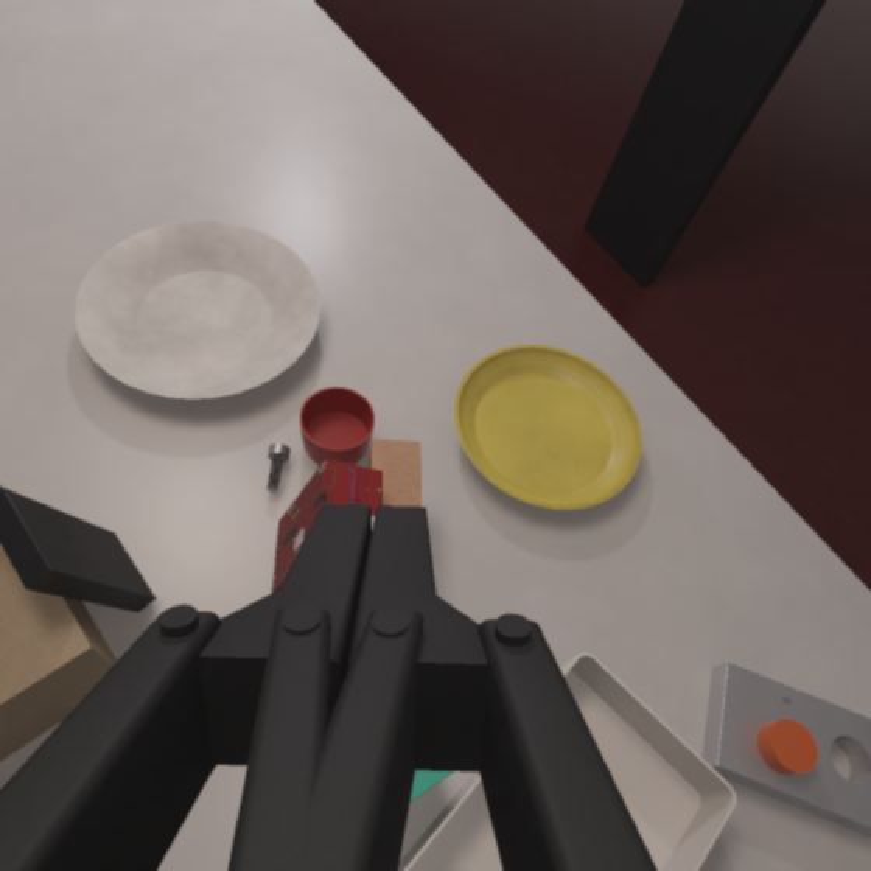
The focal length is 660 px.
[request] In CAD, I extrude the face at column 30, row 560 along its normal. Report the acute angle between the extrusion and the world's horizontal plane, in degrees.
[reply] Roughly 73°.
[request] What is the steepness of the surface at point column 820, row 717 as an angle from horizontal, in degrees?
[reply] Roughly 0°.
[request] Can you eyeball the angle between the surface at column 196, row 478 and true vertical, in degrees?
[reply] Roughly 90°.
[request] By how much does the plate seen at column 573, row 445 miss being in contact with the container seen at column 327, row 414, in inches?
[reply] Roughly 2.4 inches.
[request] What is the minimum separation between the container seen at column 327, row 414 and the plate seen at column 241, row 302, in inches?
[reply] Roughly 1.3 inches.
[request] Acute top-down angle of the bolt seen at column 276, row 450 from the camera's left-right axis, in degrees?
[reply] Roughly 88°.
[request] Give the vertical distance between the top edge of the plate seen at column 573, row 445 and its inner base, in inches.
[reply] Roughly 0.6 inches.
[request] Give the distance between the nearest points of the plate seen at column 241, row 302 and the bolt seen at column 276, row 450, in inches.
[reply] Roughly 1.7 inches.
